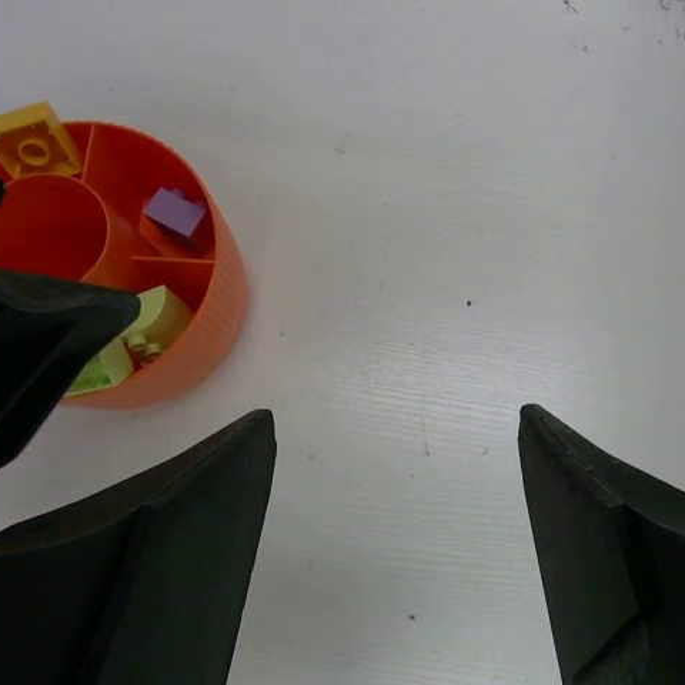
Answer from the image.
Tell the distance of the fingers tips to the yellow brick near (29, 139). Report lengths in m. 0.258 metres
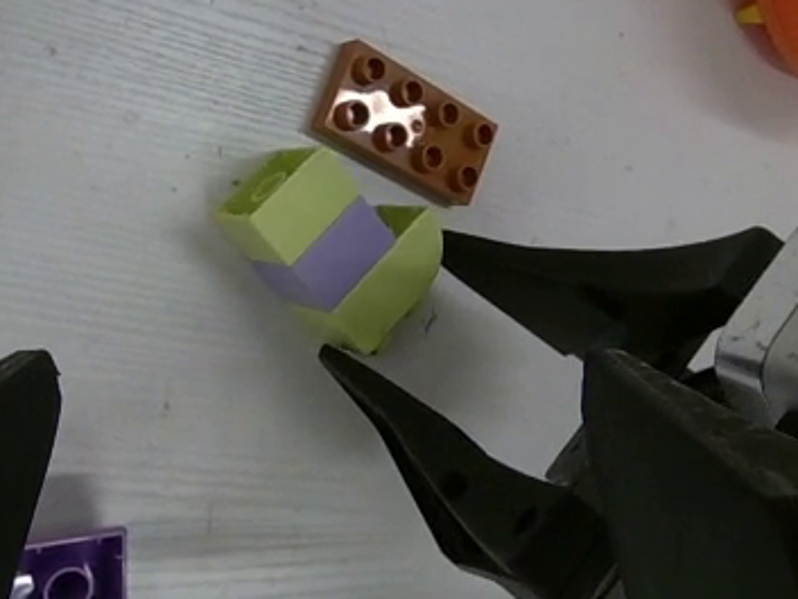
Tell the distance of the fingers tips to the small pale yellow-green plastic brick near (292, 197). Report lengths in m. 0.113 metres
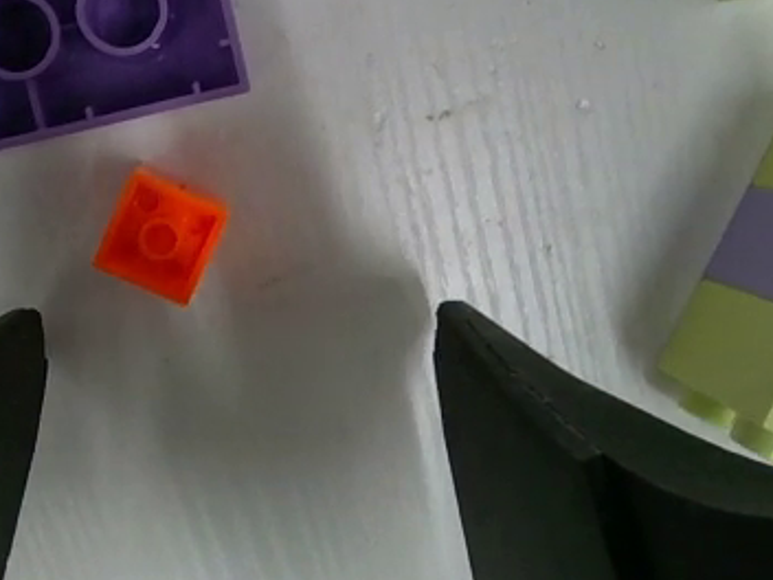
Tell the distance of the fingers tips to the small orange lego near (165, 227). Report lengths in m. 0.026 metres
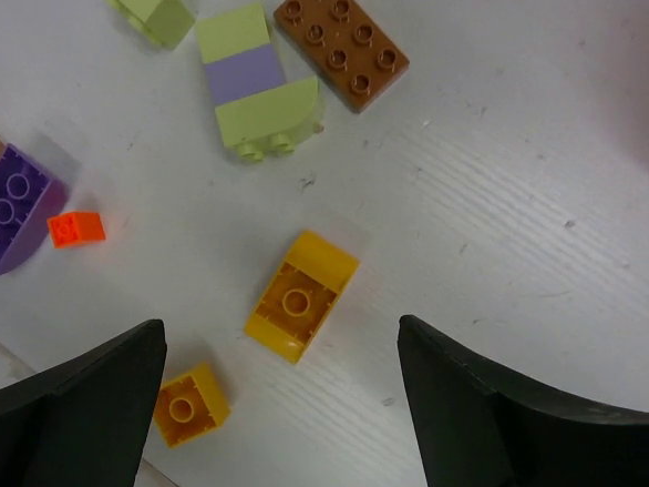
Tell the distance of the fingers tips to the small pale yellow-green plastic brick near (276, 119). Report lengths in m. 0.095 metres
